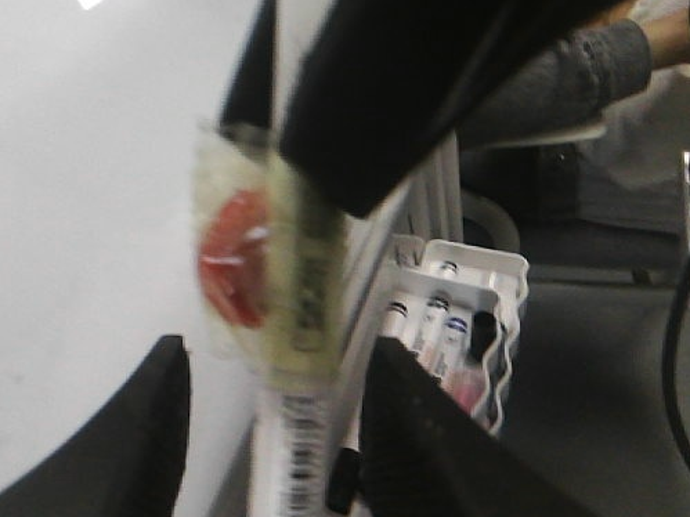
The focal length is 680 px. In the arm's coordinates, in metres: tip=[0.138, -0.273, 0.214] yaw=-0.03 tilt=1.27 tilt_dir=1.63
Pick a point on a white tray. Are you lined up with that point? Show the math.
White tray: at (463, 329)
Where the gripper would land if lowered vertically: (305, 472)
Offset right in the image ≈ 0.066 m
Offset up in the image ≈ 0.224 m
Image right, in the arm's axes = (cos(yaw), sin(yaw)) = (cos(-0.03), sin(-0.03)) = (1.000, -0.030)
Image up, in the arm's axes = (-sin(yaw), cos(yaw)) = (0.030, 1.000)
Move = offset right × image right + offset up × image up = 0.066 × (1.000, -0.030) + 0.224 × (0.030, 1.000) = (0.073, 0.222) m
Target = tip + move = (0.138, -0.273) + (0.073, 0.222) = (0.211, -0.051) m
Distance to move = √(0.073² + 0.222²) = 0.234 m
Lined up (within 0.02 m)? 0.234 ≥ 0.02, so no
